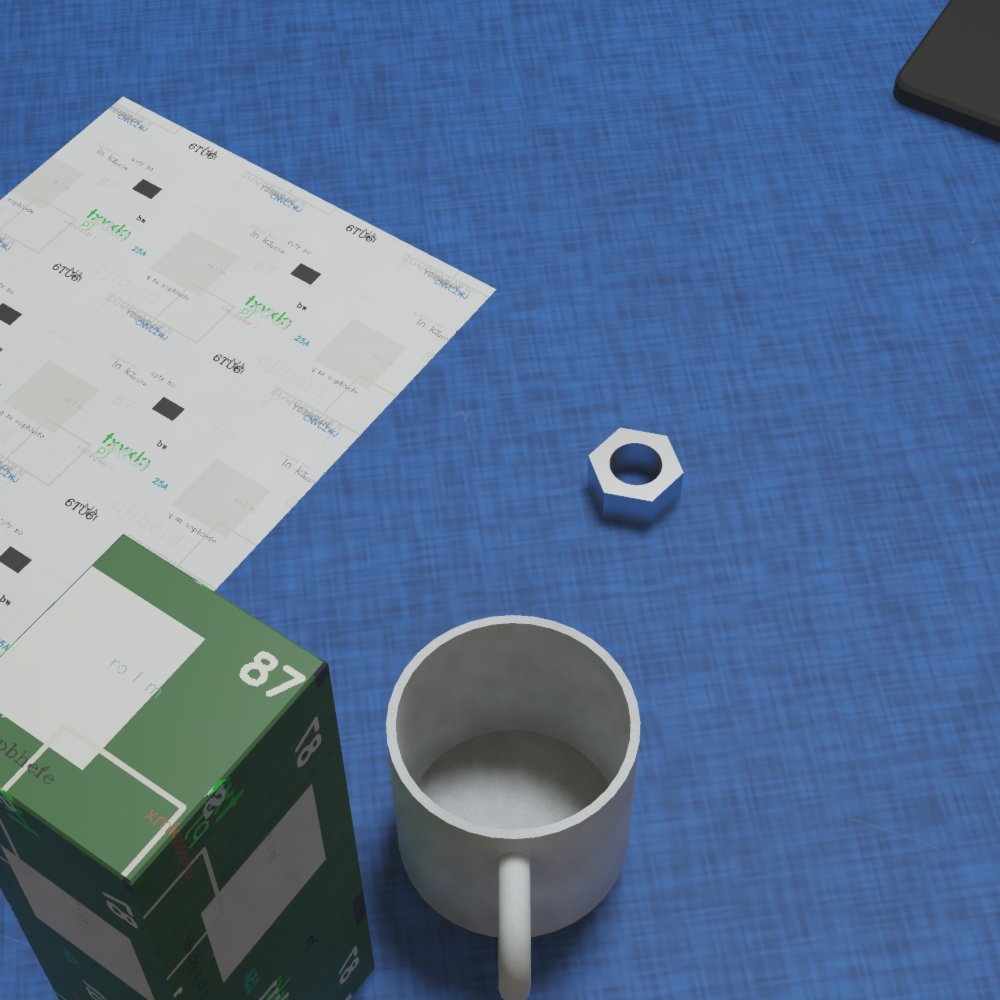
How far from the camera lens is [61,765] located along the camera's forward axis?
449 millimetres

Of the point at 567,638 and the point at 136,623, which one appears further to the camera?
the point at 567,638

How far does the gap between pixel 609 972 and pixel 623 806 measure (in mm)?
65

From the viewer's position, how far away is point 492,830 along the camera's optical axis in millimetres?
571

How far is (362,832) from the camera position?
0.65m

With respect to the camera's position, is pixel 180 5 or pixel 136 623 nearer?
pixel 136 623

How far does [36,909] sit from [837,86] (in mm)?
547

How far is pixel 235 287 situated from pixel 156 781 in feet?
1.28

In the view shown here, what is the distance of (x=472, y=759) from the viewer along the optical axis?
26.20 inches

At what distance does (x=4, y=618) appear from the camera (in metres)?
0.70

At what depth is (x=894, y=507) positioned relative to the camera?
733mm

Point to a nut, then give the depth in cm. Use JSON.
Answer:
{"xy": [637, 457], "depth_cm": 73.8}

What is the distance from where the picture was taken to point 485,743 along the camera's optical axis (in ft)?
2.19

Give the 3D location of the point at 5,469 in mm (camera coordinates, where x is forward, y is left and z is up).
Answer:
(746, 195, 12)

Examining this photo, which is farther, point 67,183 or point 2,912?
point 67,183

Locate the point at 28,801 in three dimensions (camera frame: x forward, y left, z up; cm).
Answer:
(44.4, 11.1, -7.1)

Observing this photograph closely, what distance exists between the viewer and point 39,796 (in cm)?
44.5

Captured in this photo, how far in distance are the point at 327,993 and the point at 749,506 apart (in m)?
0.26
